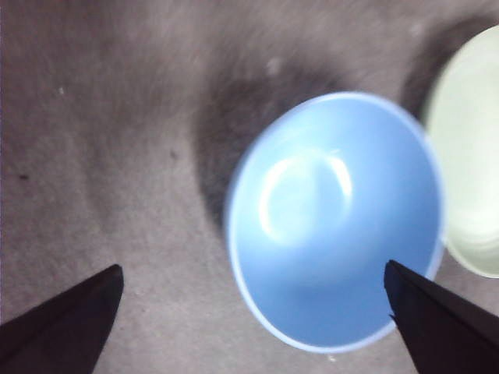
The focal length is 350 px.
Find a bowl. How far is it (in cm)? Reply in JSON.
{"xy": [335, 194], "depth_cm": 23.9}
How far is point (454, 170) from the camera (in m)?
0.284
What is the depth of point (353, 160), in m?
0.232
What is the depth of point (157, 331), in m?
0.209
